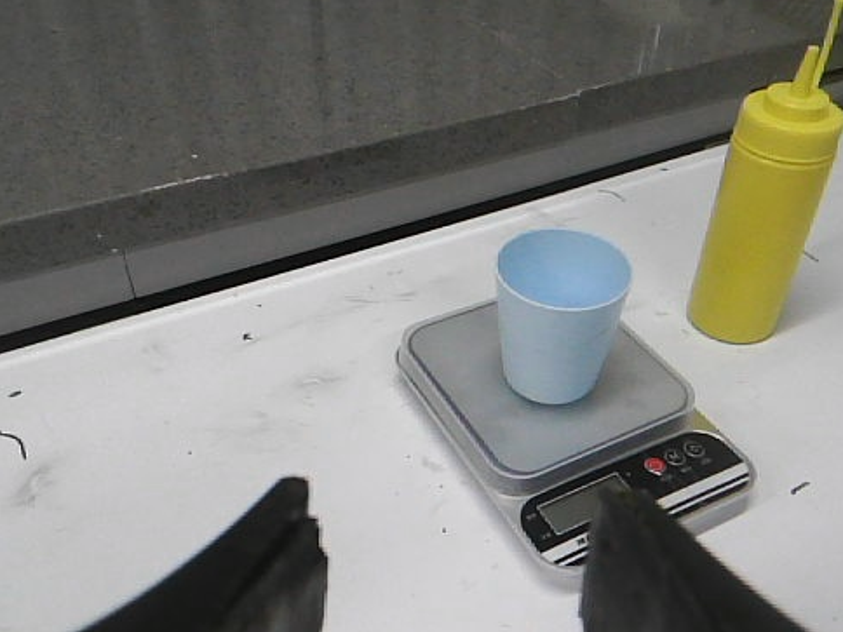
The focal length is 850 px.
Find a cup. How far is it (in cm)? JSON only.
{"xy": [561, 279], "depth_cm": 50.6}
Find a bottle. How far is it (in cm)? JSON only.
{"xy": [789, 124], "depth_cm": 50.5}
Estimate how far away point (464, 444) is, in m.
0.491
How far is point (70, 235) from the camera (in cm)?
55.4
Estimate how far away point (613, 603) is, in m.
0.112
